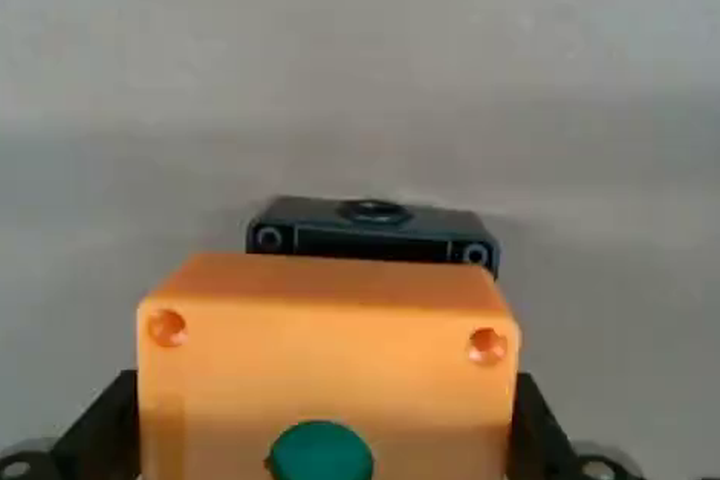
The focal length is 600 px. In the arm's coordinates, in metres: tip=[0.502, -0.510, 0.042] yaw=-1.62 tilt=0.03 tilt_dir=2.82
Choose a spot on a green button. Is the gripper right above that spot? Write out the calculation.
Green button: pixel (320, 457)
Where the gripper would land: (330, 381)
Error right in the image ≈ 0.001 m
Error up in the image ≈ 0.004 m
Image right, in the arm's axes = (cos(yaw), sin(yaw)) = (cos(-1.62), sin(-1.62)) = (-0.049, -0.999)
Image up, in the arm's axes = (-sin(yaw), cos(yaw)) = (0.999, -0.049)
Move = error right · image right + error up · image up = 0.001 · (-0.049, -0.999) + 0.004 · (0.999, -0.049) = (0.004, -0.001) m
Goal = tip + move = (0.502, -0.510) + (0.004, -0.001) = (0.506, -0.511) m
Distance to move = √(0.004² + (-0.001)²) = 0.004 m
Lined up (within 0.02 m)? 0.004 < 0.02, so yes
